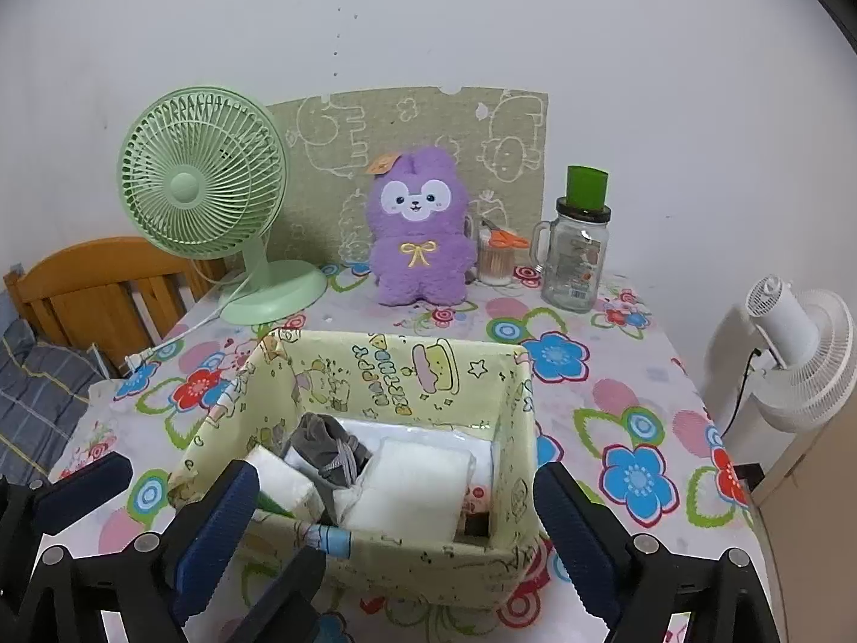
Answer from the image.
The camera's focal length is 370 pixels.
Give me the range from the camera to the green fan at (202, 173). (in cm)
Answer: About 31.5 cm
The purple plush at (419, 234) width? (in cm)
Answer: About 12.8 cm
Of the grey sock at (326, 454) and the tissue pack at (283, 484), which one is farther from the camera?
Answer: The grey sock
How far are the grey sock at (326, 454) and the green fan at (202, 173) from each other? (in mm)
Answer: About 313 mm
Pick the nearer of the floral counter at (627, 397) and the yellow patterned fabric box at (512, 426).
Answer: The yellow patterned fabric box
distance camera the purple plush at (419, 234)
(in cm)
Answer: About 44.6 cm
